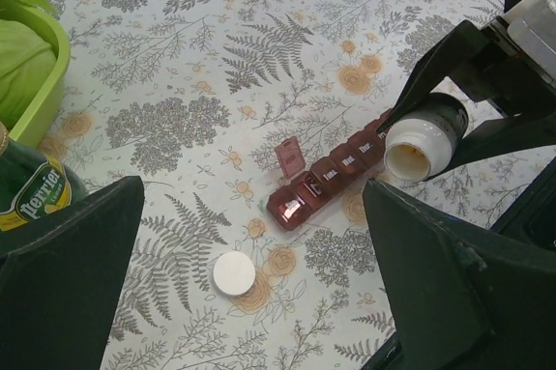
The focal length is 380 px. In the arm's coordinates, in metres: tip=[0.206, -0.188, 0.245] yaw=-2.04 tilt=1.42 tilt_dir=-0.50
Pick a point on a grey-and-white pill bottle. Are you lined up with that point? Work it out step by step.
Grey-and-white pill bottle: pixel (423, 140)
Spot straight below the gripper: (203, 286)
Offset right in the image ≈ 0.139 m
Offset up in the image ≈ 0.082 m
Image right, in the arm's axes = (cos(yaw), sin(yaw)) = (cos(-2.04), sin(-2.04)) = (-0.452, -0.892)
Image up, in the arm's axes = (-sin(yaw), cos(yaw)) = (0.892, -0.452)
Move = offset right × image right + offset up × image up = 0.139 × (-0.452, -0.892) + 0.082 × (0.892, -0.452) = (0.010, -0.161) m
Target = tip + move = (0.206, -0.188) + (0.010, -0.161) = (0.216, -0.349) m
Distance to move = √(0.010² + (-0.161)²) = 0.161 m
Lined up (within 0.02 m)? 0.161 ≥ 0.02, so no
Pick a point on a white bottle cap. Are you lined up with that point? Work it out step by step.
White bottle cap: pixel (233, 269)
Spot straight below the gripper: (203, 286)
Offset right in the image ≈ 0.025 m
Offset up in the image ≈ 0.015 m
Image right, in the arm's axes = (cos(yaw), sin(yaw)) = (cos(-2.04), sin(-2.04)) = (-0.452, -0.892)
Image up, in the arm's axes = (-sin(yaw), cos(yaw)) = (0.892, -0.452)
Move = offset right × image right + offset up × image up = 0.025 × (-0.452, -0.892) + 0.015 × (0.892, -0.452) = (0.002, -0.029) m
Target = tip + move = (0.206, -0.188) + (0.002, -0.029) = (0.208, -0.217) m
Distance to move = √(0.002² + (-0.029)²) = 0.029 m
Lined up (within 0.02 m)? 0.029 ≥ 0.02, so no
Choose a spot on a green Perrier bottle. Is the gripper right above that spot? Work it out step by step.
Green Perrier bottle: pixel (18, 184)
Spot straight below the gripper: (203, 286)
Offset right in the image ≈ -0.120 m
Offset up in the image ≈ 0.028 m
Image right, in the arm's axes = (cos(yaw), sin(yaw)) = (cos(-2.04), sin(-2.04)) = (-0.452, -0.892)
Image up, in the arm's axes = (-sin(yaw), cos(yaw)) = (0.892, -0.452)
Move = offset right × image right + offset up × image up = -0.120 × (-0.452, -0.892) + 0.028 × (0.892, -0.452) = (0.079, 0.094) m
Target = tip + move = (0.206, -0.188) + (0.079, 0.094) = (0.285, -0.094) m
Distance to move = √(0.079² + 0.094²) = 0.123 m
Lined up (within 0.02 m)? 0.123 ≥ 0.02, so no
